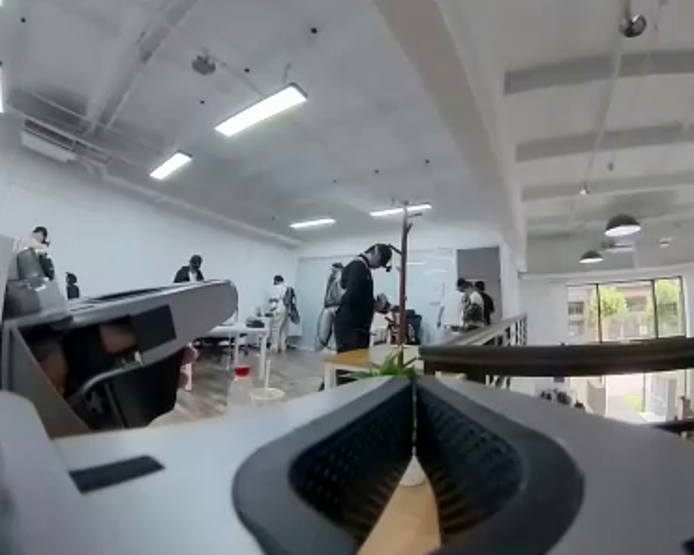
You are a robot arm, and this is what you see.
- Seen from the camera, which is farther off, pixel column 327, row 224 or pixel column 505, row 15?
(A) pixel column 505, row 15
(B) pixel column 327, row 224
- B
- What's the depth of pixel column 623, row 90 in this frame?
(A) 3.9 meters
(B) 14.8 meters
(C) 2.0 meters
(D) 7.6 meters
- C
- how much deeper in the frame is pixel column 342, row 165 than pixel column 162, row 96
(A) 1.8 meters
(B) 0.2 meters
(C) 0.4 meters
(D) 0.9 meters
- A
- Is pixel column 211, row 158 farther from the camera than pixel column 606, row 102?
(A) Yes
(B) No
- A
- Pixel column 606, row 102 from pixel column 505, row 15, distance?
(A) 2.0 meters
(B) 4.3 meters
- A
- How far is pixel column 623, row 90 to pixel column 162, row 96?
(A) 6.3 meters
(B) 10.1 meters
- A
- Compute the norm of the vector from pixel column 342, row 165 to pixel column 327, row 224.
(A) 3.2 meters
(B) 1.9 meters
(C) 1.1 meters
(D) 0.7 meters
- B
